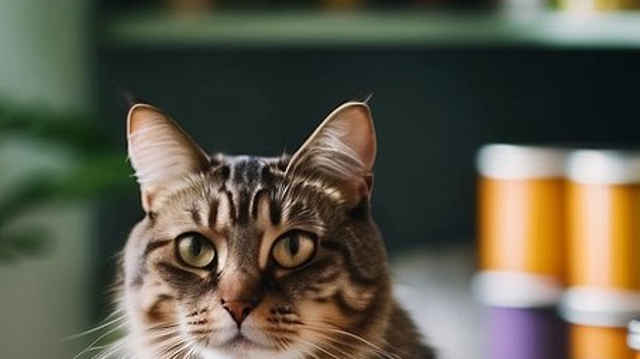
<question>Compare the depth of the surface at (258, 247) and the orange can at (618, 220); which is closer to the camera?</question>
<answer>the surface at (258, 247)</answer>
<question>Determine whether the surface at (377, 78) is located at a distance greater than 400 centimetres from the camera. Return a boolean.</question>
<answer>false</answer>
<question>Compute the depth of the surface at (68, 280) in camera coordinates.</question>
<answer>approx. 177 centimetres</answer>
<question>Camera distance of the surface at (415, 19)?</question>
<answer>approx. 174 centimetres</answer>
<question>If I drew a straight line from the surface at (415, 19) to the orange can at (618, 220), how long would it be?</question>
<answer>approx. 38 centimetres</answer>
